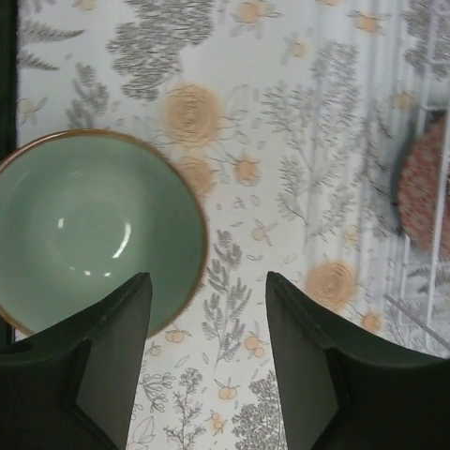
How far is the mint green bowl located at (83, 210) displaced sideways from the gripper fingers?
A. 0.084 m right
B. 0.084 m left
B
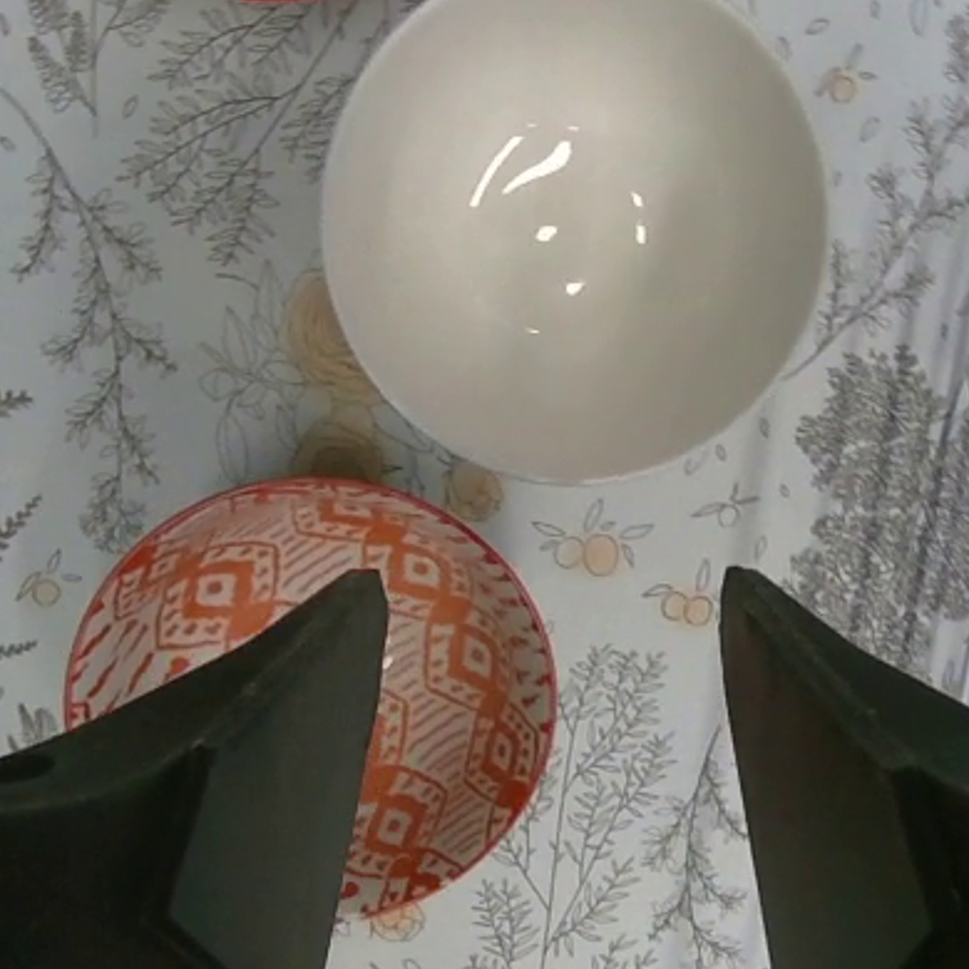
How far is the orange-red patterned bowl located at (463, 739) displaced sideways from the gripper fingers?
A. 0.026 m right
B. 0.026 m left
B
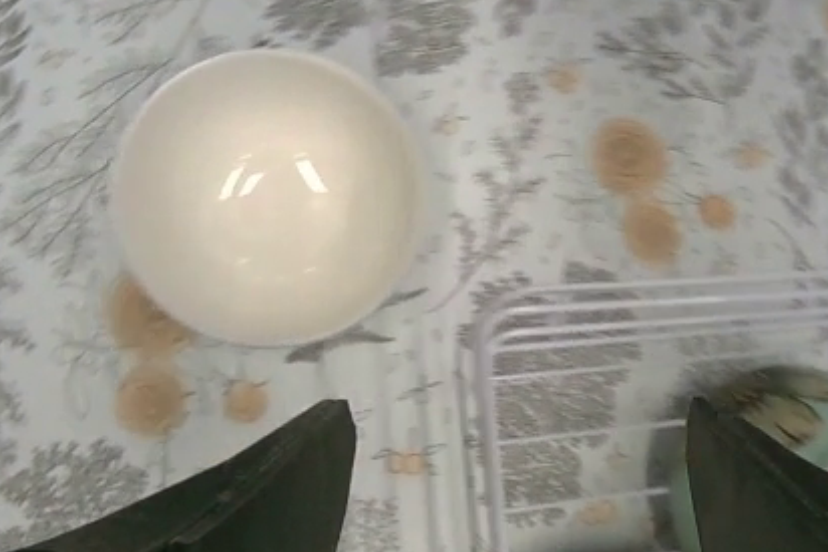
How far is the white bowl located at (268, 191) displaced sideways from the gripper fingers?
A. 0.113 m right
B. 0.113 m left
B
